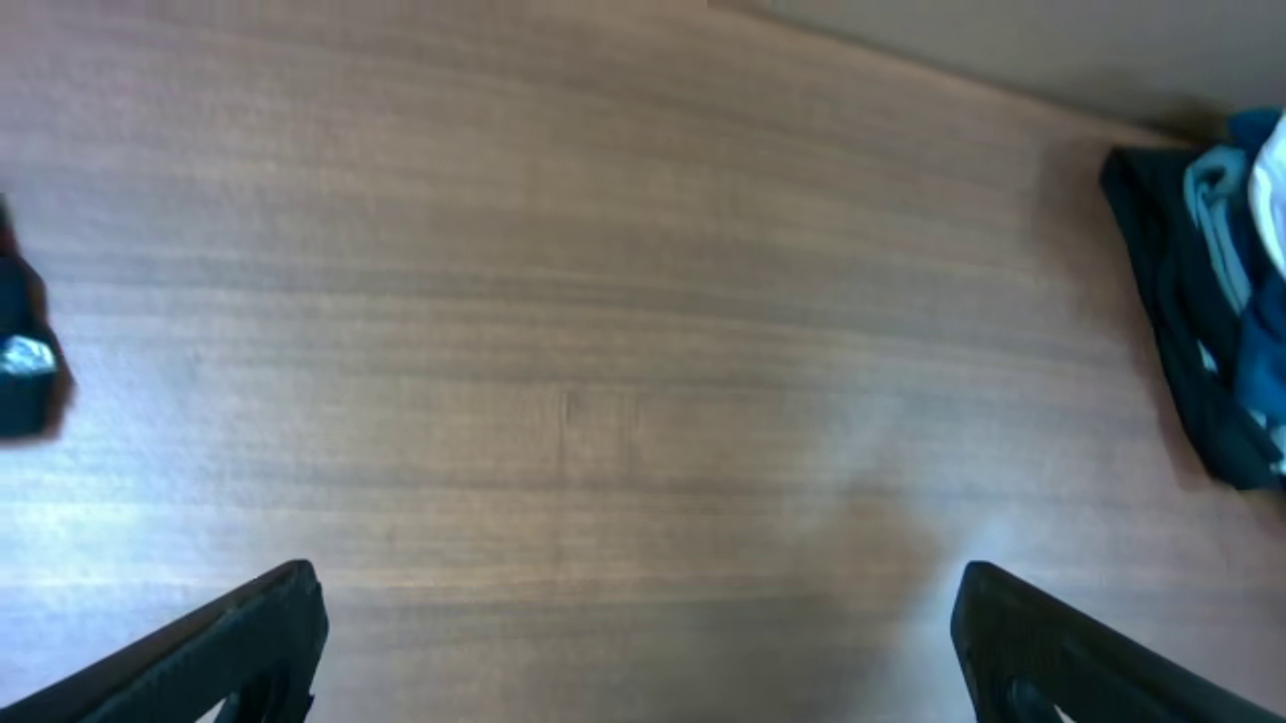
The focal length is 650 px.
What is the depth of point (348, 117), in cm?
33.9
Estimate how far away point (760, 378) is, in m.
0.372
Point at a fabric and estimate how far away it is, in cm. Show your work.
Pixel: (1216, 173)
Edges: (1214, 147), (1220, 286)
Span in the image = √((1220 - 1214)² + (286 - 147)²) = 139 px
True span ≈ 10.2 cm
Depth = focal length × true span / span in the image = 650 × 10.2 / 139 = 47.7 cm
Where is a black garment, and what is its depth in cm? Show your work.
Pixel: (1190, 312)
Edges: (1144, 149), (1238, 488)
Span in the image = √((1238 - 1144)² + (488 - 149)²) = 352 px
True span ≈ 26.4 cm
Depth = focal length × true span / span in the image = 650 × 26.4 / 352 = 48.8 cm
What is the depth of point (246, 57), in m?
0.331
